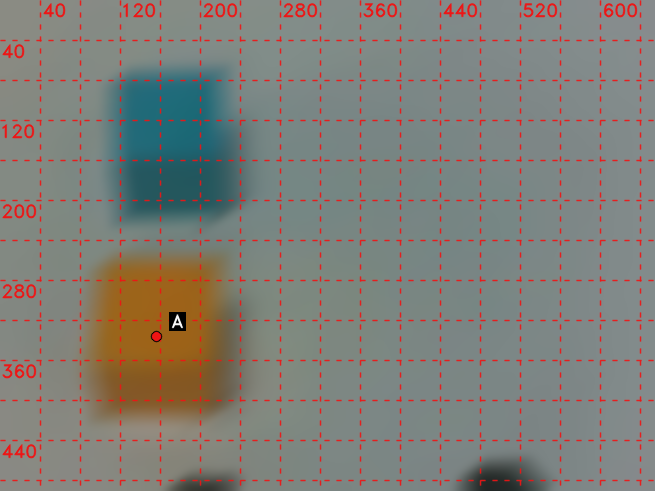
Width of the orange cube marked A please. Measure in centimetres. Best guess: 4.1cm.
